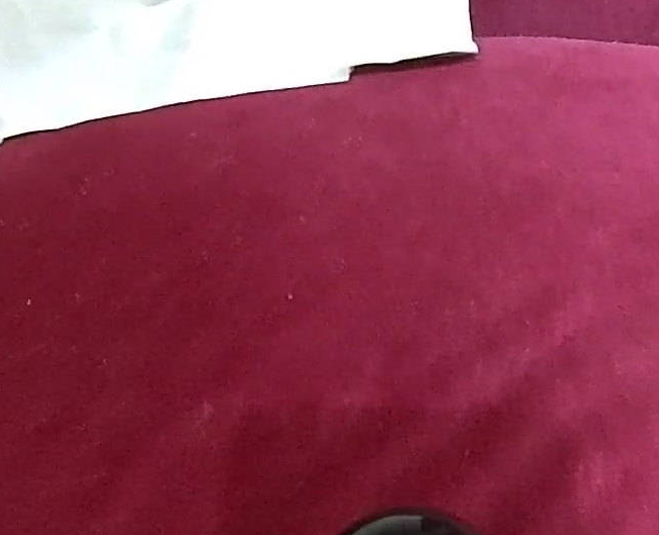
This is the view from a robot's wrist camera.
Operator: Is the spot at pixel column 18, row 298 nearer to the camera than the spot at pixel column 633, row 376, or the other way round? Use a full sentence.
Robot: Looking at the spot at pixel column 633, row 376 and the spot at pixel column 18, row 298, the camera sits closer to the spot at pixel column 633, row 376.
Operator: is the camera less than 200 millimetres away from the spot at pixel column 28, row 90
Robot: no
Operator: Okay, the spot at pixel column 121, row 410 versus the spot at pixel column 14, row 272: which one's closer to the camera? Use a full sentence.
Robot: Comparing how far the spot at pixel column 121, row 410 and the spot at pixel column 14, row 272 are from the camera, the nearer is the spot at pixel column 121, row 410.
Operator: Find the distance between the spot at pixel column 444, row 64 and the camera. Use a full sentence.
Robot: The spot at pixel column 444, row 64 is at a depth of 292 millimetres.
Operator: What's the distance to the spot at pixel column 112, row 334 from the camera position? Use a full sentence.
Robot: The z-distance from the camera to the spot at pixel column 112, row 334 is 202 millimetres.
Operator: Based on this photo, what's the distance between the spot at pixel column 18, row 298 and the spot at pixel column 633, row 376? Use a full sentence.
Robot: distance from the spot at pixel column 18, row 298 to the spot at pixel column 633, row 376 is roughly 218 millimetres
